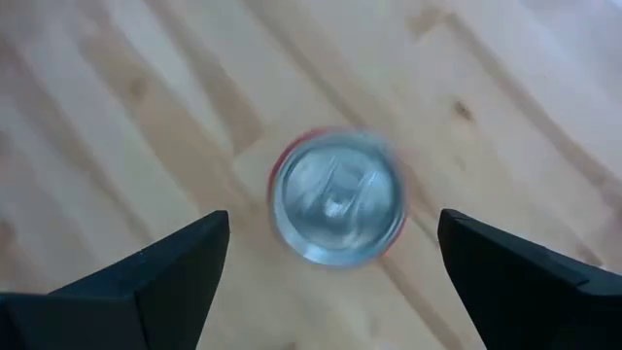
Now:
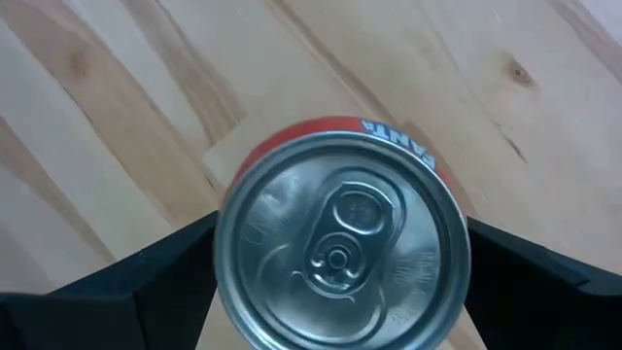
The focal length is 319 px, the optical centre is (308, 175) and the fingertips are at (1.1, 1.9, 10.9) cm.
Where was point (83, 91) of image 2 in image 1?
[138, 110]
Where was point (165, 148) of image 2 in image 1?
[199, 153]
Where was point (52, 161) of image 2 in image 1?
[110, 162]
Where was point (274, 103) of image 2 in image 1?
[286, 123]
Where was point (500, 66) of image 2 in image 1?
[450, 105]
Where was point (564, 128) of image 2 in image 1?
[496, 153]
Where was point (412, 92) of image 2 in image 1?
[389, 122]
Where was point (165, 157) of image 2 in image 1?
[199, 160]
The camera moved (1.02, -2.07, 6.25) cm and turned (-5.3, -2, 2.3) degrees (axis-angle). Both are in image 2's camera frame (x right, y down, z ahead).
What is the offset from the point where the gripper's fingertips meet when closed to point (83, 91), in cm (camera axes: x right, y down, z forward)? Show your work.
In image 1: (138, 110)
Lens distortion: small
Corrected for the turn = (138, 110) rotated by (5.3, 2, -2.3) degrees = (145, 87)
Disparity in x = 145 - 83 = 62 px
Pixels from centre = 145 - 308 = -163 px
Depth = (focal length * move right - pixels from centre * move ahead) / disparity = (319 * 1.02 - (-163) * 6.25) / 62 = (325.38 - (-1018.75)) / 62 = 1344.13 / 62 = 21.7 cm
Right of the camera ~ -15.6 cm
Down from the camera ~ -5.8 cm
From the fingertips = (right, down, depth) - fingertips = (-15.6, -5.8, 21.7) - (1.1, 1.9, 10.9) = (-16.7, -7.7, 10.8) cm
If I closed now, would that point be between the fingertips? no
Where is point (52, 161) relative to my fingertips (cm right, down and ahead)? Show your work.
In image 1: (110, 162)
Lens distortion: small
Corrected for the turn = (110, 162) rotated by (5.3, 2, -2.3) degrees = (123, 140)
Disparity in x = 123 - 52 = 71 px
Pixels from centre = 123 - 308 = -185 px
Depth = (focal length * move right - pixels from centre * move ahead) / disparity = (319 * 1.02 - (-185) * 6.25) / 71 = (325.38 - (-1156.25)) / 71 = 1481.63 / 71 = 20.9 cm
Right of the camera ~ -17.0 cm
Down from the camera ~ -0.9 cm
From the fingertips = (right, down, depth) - fingertips = (-17.0, -0.9, 20.9) - (1.1, 1.9, 10.9) = (-18.1, -2.8, 10.0) cm
If I closed now, would that point be between the fingertips? no
